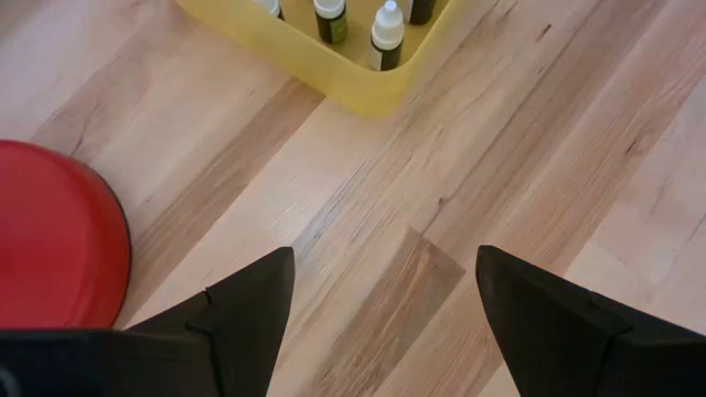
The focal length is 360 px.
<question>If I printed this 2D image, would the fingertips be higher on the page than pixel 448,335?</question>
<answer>Yes.</answer>
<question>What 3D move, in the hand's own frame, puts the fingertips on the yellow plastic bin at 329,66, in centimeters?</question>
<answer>Looks like 2.3 cm to the left, 5.8 cm up and 9.5 cm forward.</answer>
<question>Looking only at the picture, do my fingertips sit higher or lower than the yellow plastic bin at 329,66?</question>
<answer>The fingertips are lower in the picture.</answer>
